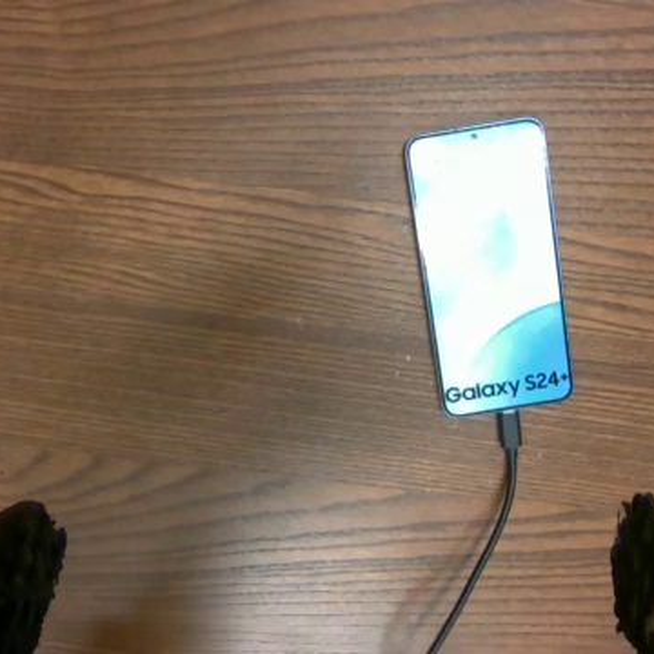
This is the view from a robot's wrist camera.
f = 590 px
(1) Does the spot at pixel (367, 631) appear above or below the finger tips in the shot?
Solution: below
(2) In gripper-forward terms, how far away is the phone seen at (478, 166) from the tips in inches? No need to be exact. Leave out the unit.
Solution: 10
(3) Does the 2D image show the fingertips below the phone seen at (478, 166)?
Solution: yes
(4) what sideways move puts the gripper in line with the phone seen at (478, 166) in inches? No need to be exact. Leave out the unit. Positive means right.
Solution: +3
